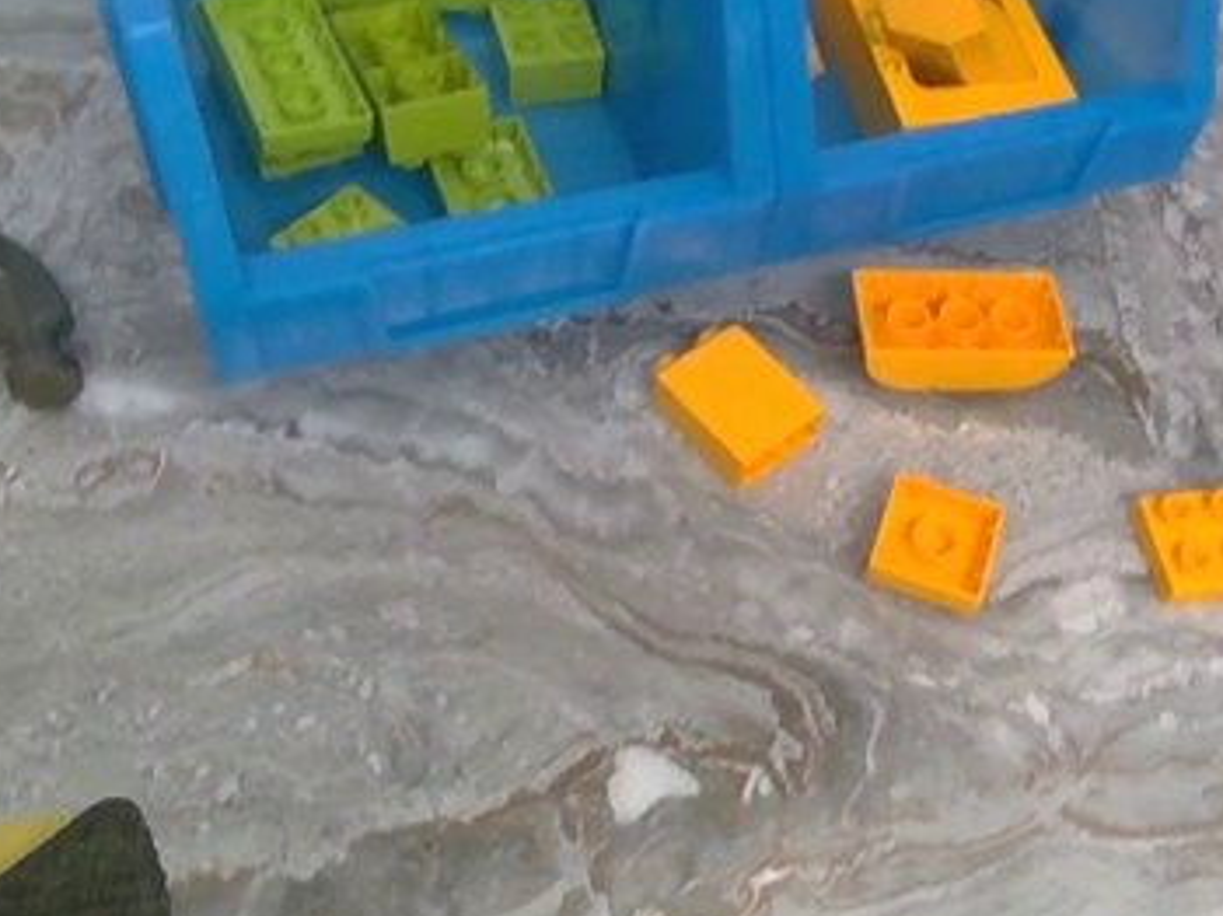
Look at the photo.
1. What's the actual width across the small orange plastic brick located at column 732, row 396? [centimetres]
4.1 centimeters
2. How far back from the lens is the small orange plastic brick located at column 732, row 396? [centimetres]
38.8 centimeters
